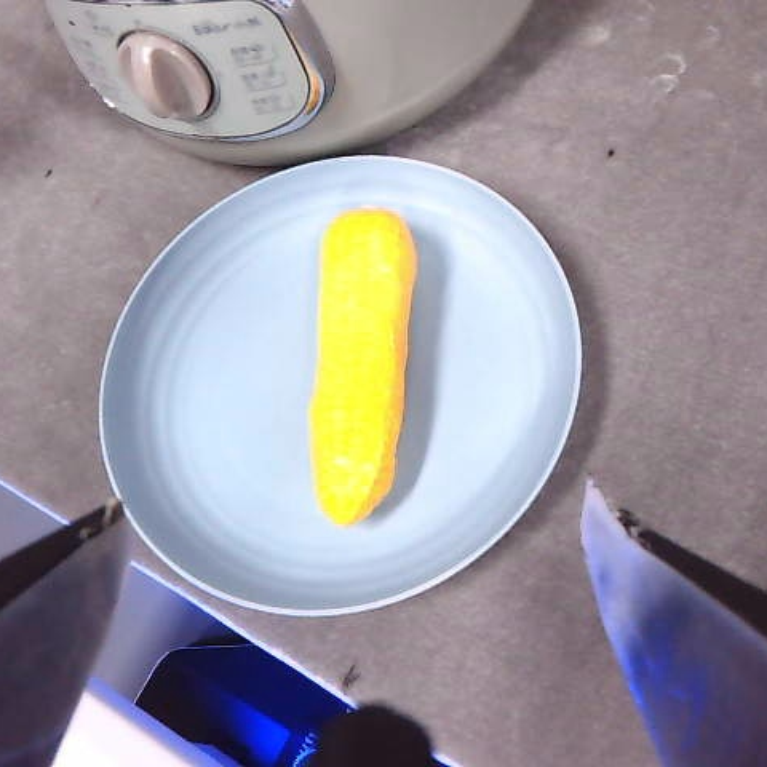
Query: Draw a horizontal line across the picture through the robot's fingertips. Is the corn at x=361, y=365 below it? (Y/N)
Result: N
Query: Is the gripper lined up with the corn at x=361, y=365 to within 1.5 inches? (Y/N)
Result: Y
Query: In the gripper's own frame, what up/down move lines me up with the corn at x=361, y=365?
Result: down: 0.8 inches
